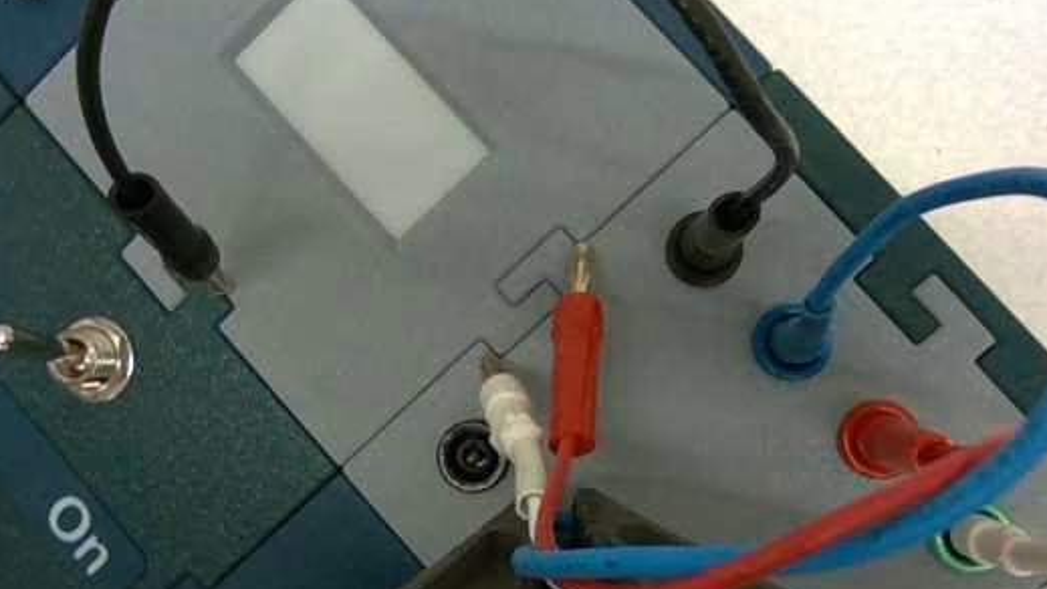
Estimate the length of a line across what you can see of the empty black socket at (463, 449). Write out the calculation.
Actual size ≈ 1.3 cm
Endpoints: (451, 426), (484, 488)
Size in the image = √((484 − 451)² + (488 − 426)²) = 70 px
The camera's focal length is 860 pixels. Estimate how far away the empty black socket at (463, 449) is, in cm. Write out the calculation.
Distance from the camera = focal length × actual size / size in the image = 860 × 1.3 / 70 = 16.0 cm
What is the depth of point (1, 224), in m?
0.16
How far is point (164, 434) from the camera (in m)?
0.16
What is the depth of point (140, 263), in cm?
16.1
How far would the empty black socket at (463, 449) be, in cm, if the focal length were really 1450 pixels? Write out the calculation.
Distance from the camera = focal length × actual size / size in the image = 1450 × 1.3 / 70 = 26.9 cm
